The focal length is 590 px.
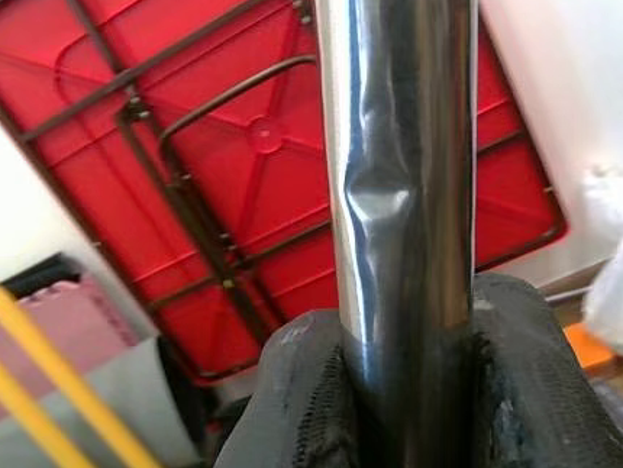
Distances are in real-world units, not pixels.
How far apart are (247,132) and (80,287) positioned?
1.649 feet

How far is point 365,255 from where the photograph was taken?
0.07 metres

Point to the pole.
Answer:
(397, 99)

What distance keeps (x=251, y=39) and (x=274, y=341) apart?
3.223 ft

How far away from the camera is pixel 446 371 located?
0.234ft

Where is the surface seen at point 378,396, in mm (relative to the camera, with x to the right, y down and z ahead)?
(8, 20, 73)

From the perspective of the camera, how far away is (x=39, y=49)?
105.1cm

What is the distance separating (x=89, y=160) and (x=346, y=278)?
114.6 cm

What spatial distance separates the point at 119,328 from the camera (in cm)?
129.0

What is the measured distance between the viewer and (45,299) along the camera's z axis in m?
1.25

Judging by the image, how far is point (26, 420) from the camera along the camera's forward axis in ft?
3.30

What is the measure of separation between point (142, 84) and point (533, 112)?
0.70 meters

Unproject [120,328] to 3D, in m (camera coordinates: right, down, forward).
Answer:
(-0.409, 0.202, 1.295)

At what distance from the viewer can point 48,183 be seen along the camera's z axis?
1.14 m

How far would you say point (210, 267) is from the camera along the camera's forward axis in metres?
1.11

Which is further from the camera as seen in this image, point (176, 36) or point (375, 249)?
point (176, 36)

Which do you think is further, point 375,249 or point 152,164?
point 152,164
